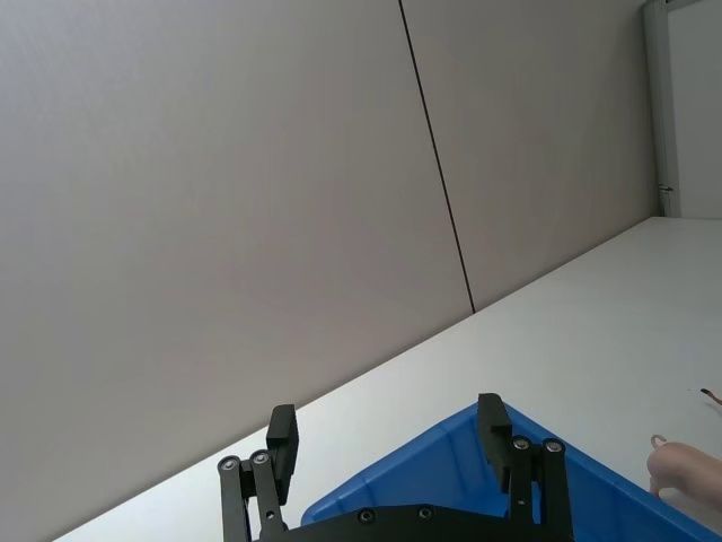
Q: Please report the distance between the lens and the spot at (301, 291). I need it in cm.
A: 52.3 centimeters.
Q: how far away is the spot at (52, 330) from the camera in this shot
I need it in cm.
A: 41.2 centimeters.
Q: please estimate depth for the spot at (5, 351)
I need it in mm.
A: 397 millimeters.
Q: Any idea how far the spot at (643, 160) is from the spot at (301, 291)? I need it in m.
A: 0.647 meters.
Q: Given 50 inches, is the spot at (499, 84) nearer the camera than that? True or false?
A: True.
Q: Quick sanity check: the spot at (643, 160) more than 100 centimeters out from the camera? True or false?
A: False.
